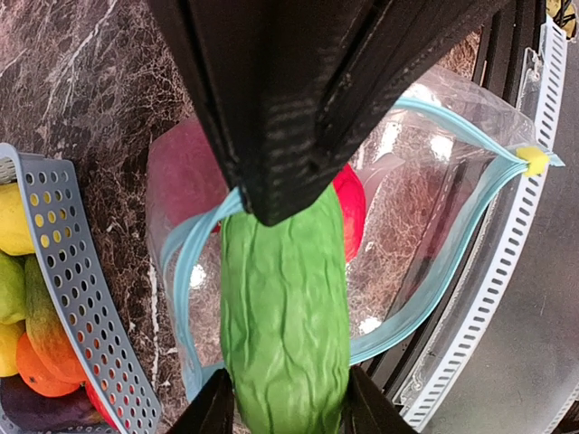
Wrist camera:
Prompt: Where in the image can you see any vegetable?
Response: (285, 316)

